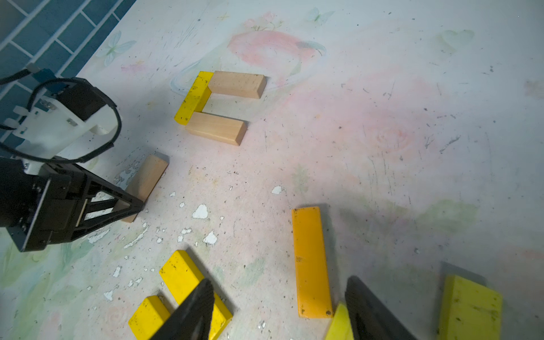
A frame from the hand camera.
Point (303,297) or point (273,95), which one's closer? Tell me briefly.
Point (303,297) is in front.
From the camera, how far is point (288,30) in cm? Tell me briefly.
The depth is 32.9 centimeters.
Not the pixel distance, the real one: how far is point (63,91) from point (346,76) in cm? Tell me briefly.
Around 31.3 centimeters, point to point.
